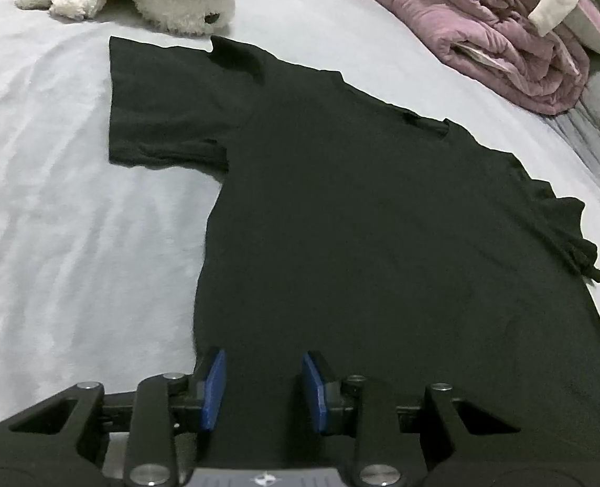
depth reading for the surface at (419, 157) - 36 cm
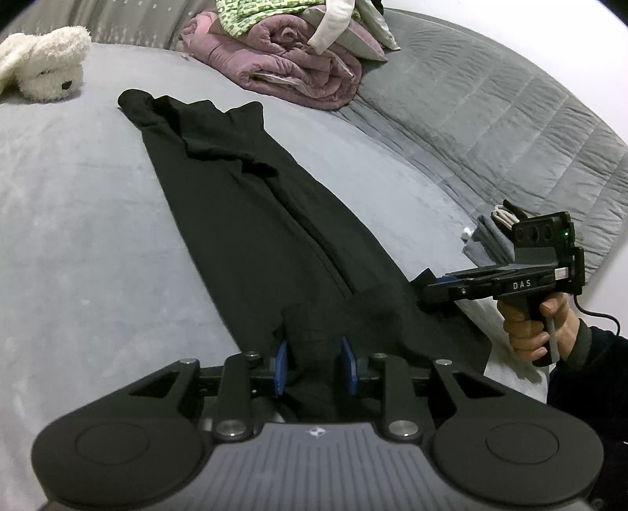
depth reading for the surface at (501, 371) - 28 cm
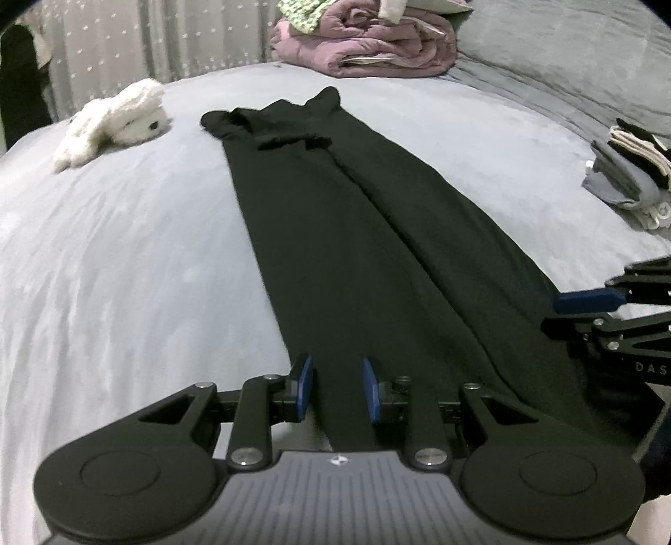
depth reading for the surface at (336, 245) - 23 cm
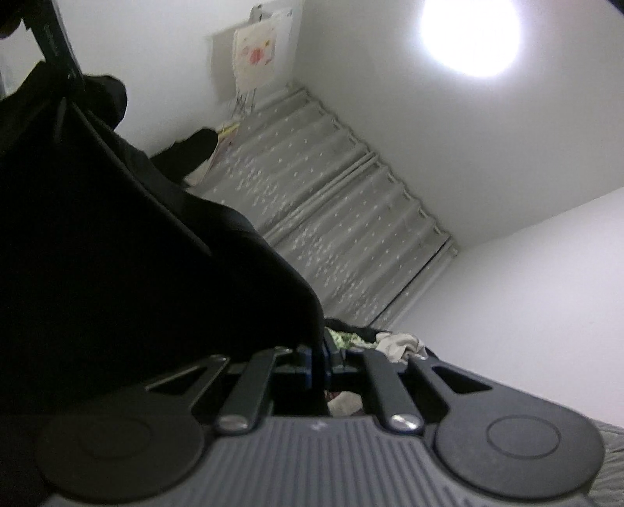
depth reading for the surface at (380, 287) - 292 cm
